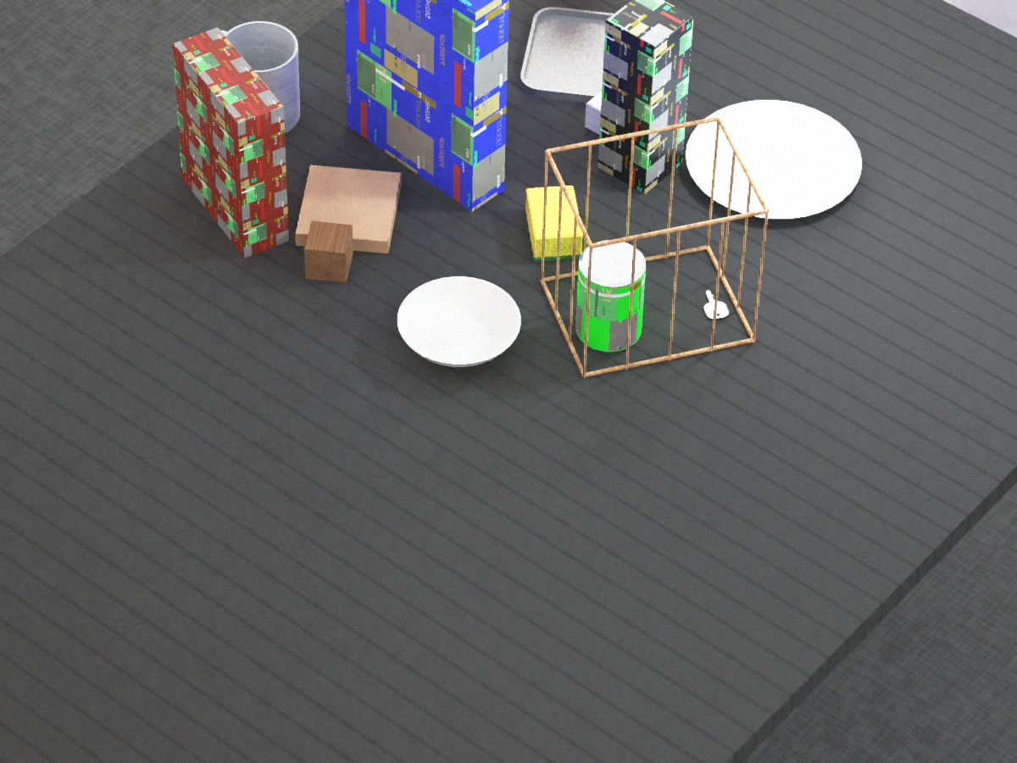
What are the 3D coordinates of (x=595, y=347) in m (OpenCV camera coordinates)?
(0.097, -0.038, 3.771)

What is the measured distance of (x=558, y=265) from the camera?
3.761 m

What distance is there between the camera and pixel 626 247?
373.6 cm

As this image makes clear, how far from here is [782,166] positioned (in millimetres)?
3990

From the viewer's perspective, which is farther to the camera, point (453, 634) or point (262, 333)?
point (262, 333)

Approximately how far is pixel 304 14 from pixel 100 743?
2217 millimetres

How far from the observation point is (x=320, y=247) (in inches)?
150.24

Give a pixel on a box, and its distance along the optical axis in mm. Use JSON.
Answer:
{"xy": [644, 90], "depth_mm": 3849}

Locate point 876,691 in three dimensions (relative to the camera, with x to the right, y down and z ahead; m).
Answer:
(0.486, 0.408, 4.456)

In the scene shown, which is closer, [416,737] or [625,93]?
[416,737]

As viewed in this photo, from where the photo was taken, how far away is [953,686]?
14.647ft

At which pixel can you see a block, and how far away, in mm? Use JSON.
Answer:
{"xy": [328, 251], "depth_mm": 3813}

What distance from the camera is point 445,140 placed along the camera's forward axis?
3891 millimetres

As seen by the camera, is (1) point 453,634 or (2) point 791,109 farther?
(2) point 791,109

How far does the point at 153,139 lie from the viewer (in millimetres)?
5176

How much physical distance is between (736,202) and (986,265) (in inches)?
11.69

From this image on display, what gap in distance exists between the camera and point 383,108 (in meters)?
3.950

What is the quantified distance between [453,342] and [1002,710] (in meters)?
1.080

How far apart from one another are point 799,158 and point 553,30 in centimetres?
36.7
